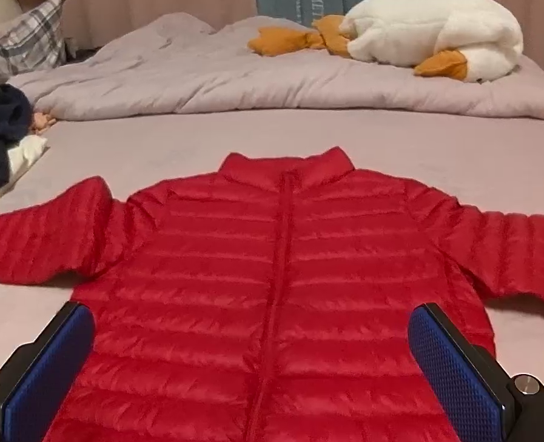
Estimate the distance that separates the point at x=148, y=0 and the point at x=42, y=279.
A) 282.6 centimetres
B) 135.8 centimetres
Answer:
B
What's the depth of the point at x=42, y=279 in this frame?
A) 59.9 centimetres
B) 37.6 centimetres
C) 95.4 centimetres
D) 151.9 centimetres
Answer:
B
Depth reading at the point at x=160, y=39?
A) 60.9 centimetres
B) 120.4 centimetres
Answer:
B
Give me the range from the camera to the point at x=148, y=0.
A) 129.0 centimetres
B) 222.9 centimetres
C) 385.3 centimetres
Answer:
A
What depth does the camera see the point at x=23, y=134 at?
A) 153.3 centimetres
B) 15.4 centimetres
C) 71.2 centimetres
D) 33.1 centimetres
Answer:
C
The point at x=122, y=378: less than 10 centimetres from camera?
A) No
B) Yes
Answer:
A
